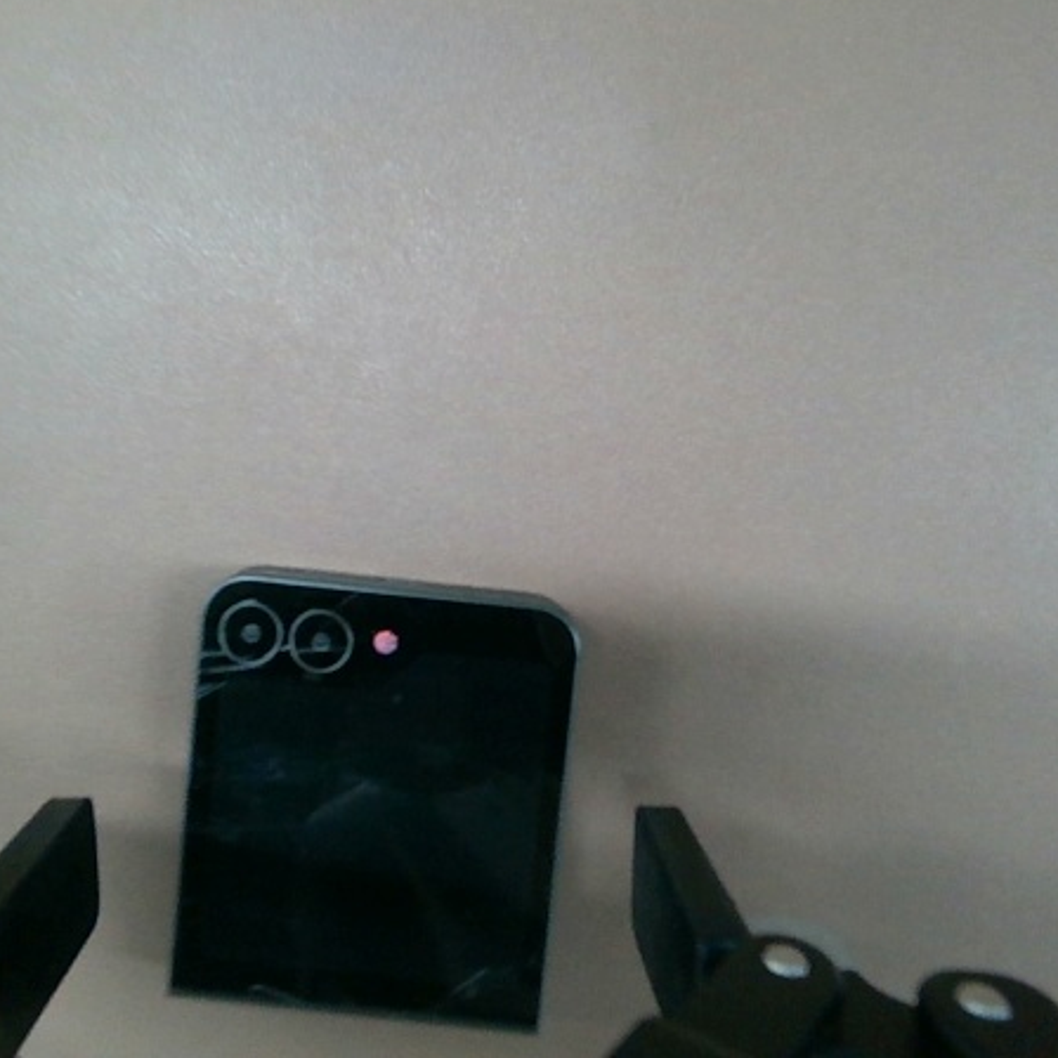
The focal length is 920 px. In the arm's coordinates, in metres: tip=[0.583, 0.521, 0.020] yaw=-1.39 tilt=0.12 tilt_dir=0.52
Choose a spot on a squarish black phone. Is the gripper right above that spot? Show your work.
Squarish black phone: pixel (376, 799)
Where the gripper would land: (378, 805)
Offset right in the picture ~ 0.000 m
Offset up in the picture ~ 0.001 m
Picture right, in the arm's axes = (cos(yaw), sin(yaw)) = (cos(-1.39), sin(-1.39)) = (0.180, -0.984)
Picture up, in the arm's axes = (-sin(yaw), cos(yaw)) = (0.984, 0.180)
Move = offset right * picture right + offset up * picture up = 0.000 * (0.180, -0.984) + 0.001 * (0.984, 0.180) = (0.001, 0.000) m
Target = tip + move = (0.583, 0.521) + (0.001, 0.000) = (0.584, 0.521) m
Length of the move = sqrt(0.001**2 + 0.000**2) = 0.001 m
Lined up (within 0.02 m)? 0.001 < 0.02, so yes
